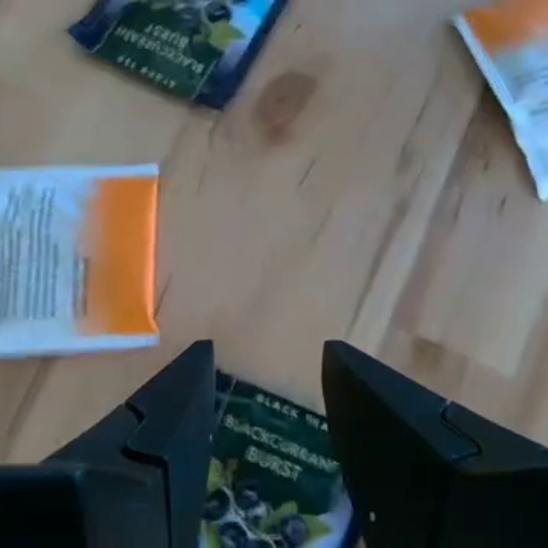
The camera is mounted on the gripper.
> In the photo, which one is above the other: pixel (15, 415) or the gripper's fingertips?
the gripper's fingertips
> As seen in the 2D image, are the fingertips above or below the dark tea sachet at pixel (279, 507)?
above
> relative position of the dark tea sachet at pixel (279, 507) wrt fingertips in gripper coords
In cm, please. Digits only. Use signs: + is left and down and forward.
-0.4, 5.9, 1.6
